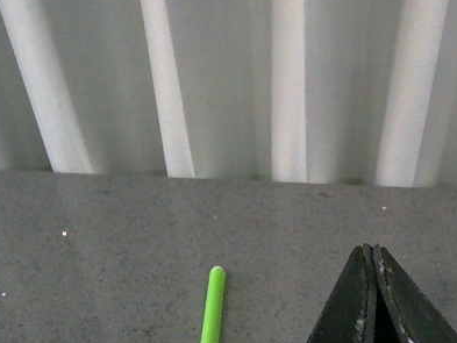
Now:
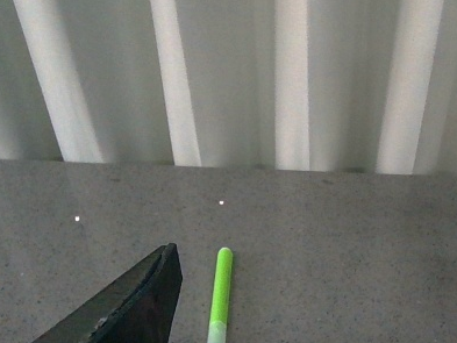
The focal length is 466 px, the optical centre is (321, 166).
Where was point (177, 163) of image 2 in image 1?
[170, 174]
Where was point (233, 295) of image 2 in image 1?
[225, 318]
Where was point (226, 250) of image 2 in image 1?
[218, 269]
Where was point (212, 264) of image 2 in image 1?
[203, 284]
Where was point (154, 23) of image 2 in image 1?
[145, 30]
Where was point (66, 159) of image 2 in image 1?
[55, 170]
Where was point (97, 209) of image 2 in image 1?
[85, 224]
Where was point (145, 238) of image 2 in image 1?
[135, 255]
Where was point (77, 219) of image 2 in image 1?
[64, 234]
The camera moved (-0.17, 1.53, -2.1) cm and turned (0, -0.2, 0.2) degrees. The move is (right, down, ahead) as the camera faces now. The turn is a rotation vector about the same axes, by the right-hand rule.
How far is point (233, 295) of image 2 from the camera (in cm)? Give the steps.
In image 1: (225, 318)
Lens distortion: small
With the camera's turn undone = (225, 318) rotated by (0, 0.2, -0.2) degrees = (227, 318)
Disparity in y = 318 − 295 = 23 px
Pixels from centre = 318 − 166 = 152 px
Depth = (focal length × move down − pixels from centre × move ahead) ÷ disparity = (466 × 1.53 − 152 × (-2.1)) ÷ 23 = (712.98 − (-319.2)) ÷ 23 = 1032.18 ÷ 23 = 44.9 cm
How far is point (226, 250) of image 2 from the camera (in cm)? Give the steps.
In image 1: (218, 269)
Lens distortion: small
With the camera's turn undone = (218, 269) rotated by (0, 0.2, -0.2) degrees = (220, 269)
Disparity in y = 269 − 250 = 19 px
Pixels from centre = 269 − 166 = 103 px
Depth = (focal length × move down − pixels from centre × move ahead) ÷ disparity = (466 × 1.53 − 103 × (-2.1)) ÷ 19 = (712.98 − (-216.3)) ÷ 19 = 929.28 ÷ 19 = 48.9 cm
